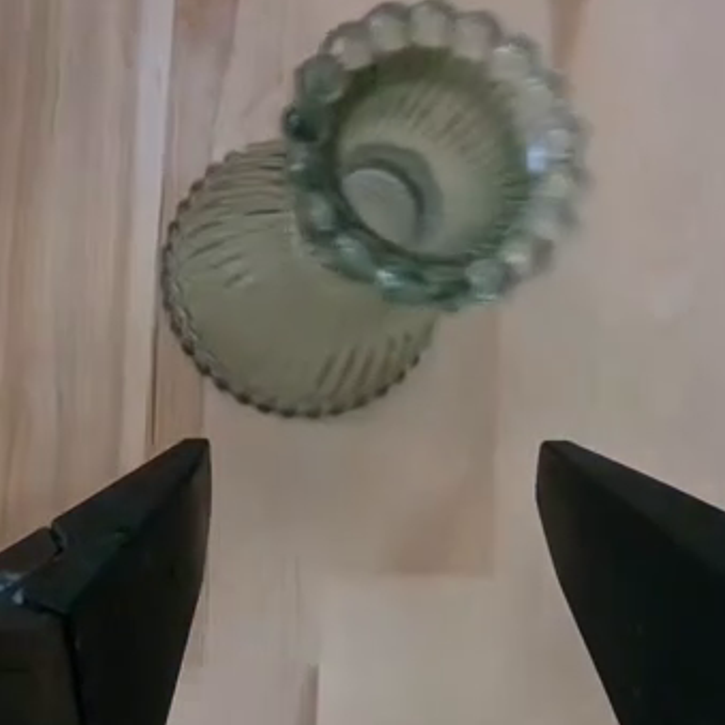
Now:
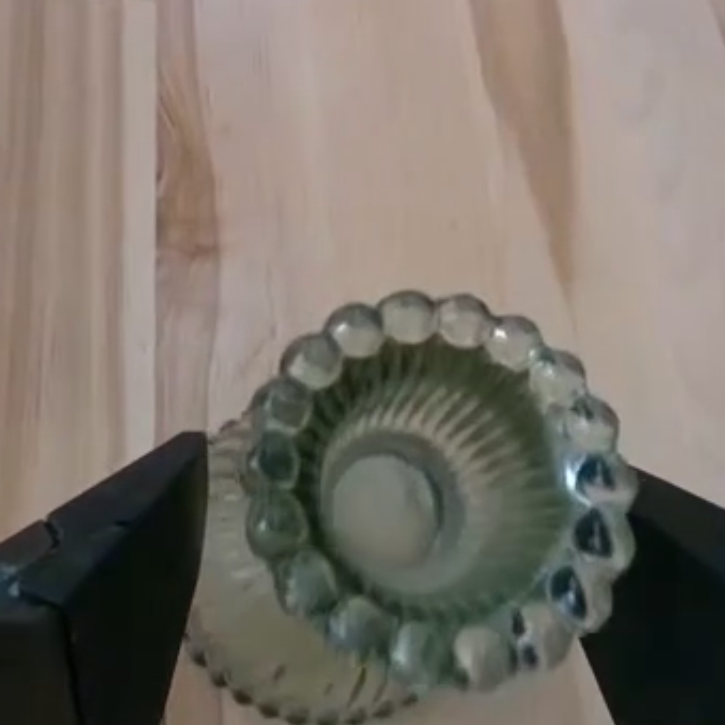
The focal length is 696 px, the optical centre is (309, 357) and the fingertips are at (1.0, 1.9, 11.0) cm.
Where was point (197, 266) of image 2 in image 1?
[215, 0]
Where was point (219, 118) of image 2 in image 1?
out of view
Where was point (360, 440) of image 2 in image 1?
[364, 147]
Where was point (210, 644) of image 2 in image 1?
[198, 334]
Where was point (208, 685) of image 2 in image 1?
[193, 373]
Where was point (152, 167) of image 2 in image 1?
out of view
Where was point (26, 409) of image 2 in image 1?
[42, 114]
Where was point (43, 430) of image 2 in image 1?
[59, 136]
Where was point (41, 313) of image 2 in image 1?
[58, 22]
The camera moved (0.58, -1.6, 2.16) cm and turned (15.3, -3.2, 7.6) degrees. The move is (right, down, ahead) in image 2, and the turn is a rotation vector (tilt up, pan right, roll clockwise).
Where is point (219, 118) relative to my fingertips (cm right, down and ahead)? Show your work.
Match in image 1: out of view, so can't triangulate
Depth ~ 19.4 cm
Right of the camera = (x - centre x) * depth / focal length = (219 - 309) * 19.4 / 696 = -2.5 cm
Down from the camera = (y - centre y) * depth / focal length = (118 - 357) * 19.4 / 696 = -6.7 cm
From the fingertips = (right, down, depth) - fingertips = (-2.5, -6.7, 19.4) - (1.0, 1.9, 11.0) = (-3.5, -8.6, 8.4) cm
Would closing now pinch that exact spot? no
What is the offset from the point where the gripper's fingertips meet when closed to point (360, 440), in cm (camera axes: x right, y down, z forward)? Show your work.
Match in image 1: (364, 147)
Lens distortion: small
Without the rotation = (364, 147) rotated by (-15.3, 3.2, -7.6) degrees = (385, 330)
Shift in y = 330 - 440 = -110 px
Pixels from centre = 330 - 357 = -27 px
Depth = (focal length * move down - pixels from centre * move ahead) / shift = (696 * (-1.6) - (-27) * 2.16) / (-110) = (-1113.6 - (-58.32)) / (-110) = -1055.28 / (-110) = 9.6 cm
Right of the camera = (x - centre x) * depth / focal length = (360 - 309) * 9.6 / 696 = 0.7 cm
Down from the camera = (y - centre y) * depth / focal length = (440 - 357) * 9.6 / 696 = 1.1 cm
From the fingertips = (right, down, depth) - fingertips = (0.7, 1.1, 9.6) - (1.0, 1.9, 11.0) = (-0.3, -0.8, -1.4) cm
Would closing now pinch that exact spot? maybe
